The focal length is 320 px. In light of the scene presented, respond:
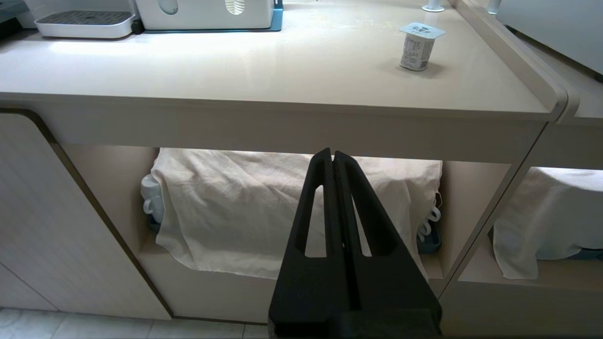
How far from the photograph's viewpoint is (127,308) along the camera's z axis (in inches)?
41.80

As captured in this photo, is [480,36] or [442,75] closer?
[442,75]

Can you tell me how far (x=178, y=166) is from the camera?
0.854 metres

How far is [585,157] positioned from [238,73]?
58.4cm

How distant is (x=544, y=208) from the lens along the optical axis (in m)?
0.750

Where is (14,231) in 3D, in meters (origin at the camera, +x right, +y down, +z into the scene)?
(-0.704, 0.153, 0.787)

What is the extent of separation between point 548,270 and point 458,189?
0.360 m

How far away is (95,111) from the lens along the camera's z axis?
0.527 meters

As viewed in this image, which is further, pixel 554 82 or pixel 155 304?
pixel 155 304

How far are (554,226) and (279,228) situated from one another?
2.202ft

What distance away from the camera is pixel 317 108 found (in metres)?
0.482

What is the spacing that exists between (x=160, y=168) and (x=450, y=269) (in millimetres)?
778

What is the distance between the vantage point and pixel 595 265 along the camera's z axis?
82.9 cm

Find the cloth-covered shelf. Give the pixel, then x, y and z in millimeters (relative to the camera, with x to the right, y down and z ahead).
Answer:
(265, 209), at (-92, 104, 822)

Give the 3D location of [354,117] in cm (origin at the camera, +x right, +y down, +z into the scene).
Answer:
(8.1, -7.9, 48.9)

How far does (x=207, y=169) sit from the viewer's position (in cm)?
83.9

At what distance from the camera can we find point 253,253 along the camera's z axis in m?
0.854

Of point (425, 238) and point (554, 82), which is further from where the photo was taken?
point (425, 238)
